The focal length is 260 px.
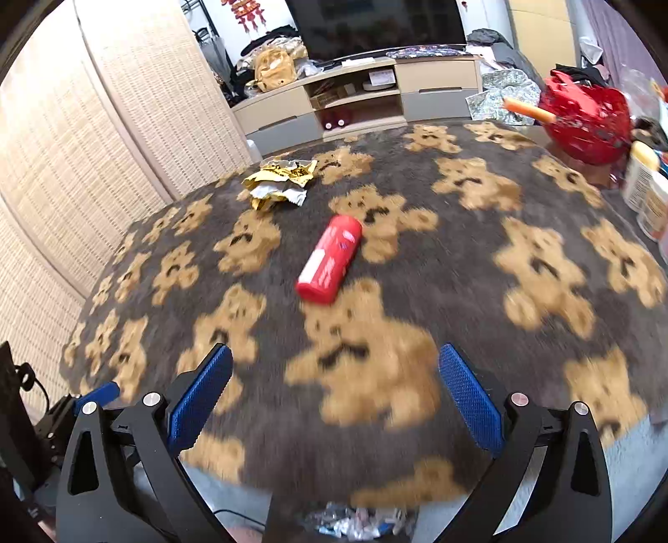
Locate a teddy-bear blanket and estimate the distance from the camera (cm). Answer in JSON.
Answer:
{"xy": [417, 259], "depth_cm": 22.4}

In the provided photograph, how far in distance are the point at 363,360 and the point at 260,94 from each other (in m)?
1.58

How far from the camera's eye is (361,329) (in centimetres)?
19.8

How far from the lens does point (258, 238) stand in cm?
32.0

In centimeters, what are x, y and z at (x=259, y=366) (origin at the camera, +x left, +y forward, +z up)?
(6.3, 20.3, -7.7)

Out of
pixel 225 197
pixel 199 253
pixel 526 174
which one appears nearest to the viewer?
pixel 526 174

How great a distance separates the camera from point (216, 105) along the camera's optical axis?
82.0 centimetres

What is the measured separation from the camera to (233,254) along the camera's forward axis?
1.042 ft

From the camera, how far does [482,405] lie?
66mm

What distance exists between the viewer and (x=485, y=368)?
146 mm

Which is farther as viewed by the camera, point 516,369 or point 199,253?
point 199,253

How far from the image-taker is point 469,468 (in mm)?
109

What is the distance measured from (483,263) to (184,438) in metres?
0.23

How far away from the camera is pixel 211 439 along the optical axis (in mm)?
168

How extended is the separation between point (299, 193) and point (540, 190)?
32.2 centimetres

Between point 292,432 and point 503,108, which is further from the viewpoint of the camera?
point 503,108

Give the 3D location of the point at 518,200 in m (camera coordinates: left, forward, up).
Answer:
(-0.212, 0.229, 0.085)

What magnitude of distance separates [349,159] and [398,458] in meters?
0.40
